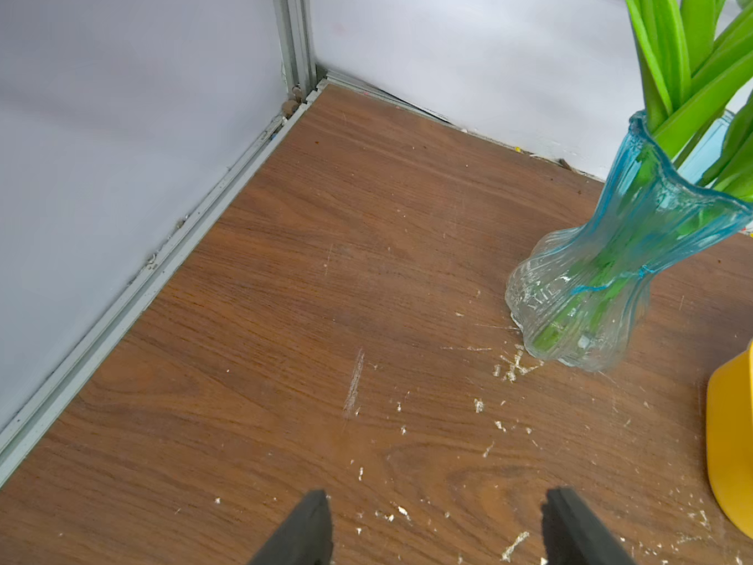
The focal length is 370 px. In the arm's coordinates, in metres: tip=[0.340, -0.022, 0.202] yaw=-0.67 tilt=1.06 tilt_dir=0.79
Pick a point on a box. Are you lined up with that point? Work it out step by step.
Box: at (732, 430)
Where the gripper would land if it went straight down: (382, 538)
Offset right in the image ~ 0.264 m
Offset up in the image ~ 0.066 m
Image right, in the arm's axes = (cos(yaw), sin(yaw)) = (cos(-0.67), sin(-0.67)) = (0.784, -0.621)
Image up, in the arm's axes = (-sin(yaw), cos(yaw)) = (0.621, 0.784)
Move = offset right * image right + offset up * image up = 0.264 * (0.784, -0.621) + 0.066 * (0.621, 0.784) = (0.248, -0.112) m
New position = tip + move = (0.340, -0.022) + (0.248, -0.112) = (0.588, -0.134) m
Length of the move = sqrt(0.248**2 + (-0.112)**2) = 0.272 m
Lined up (within 0.02 m)? 0.272 >= 0.02, so no
